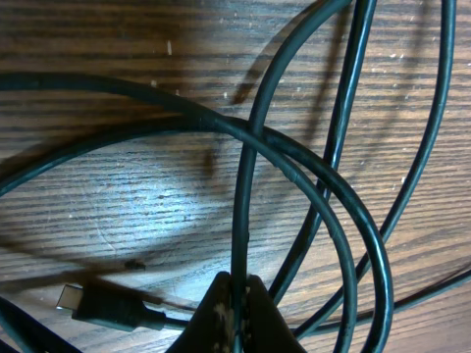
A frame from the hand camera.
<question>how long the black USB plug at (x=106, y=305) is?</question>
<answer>Somewhere around 41 millimeters.</answer>
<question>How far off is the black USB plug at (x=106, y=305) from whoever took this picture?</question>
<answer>Close to 119 millimeters.</answer>
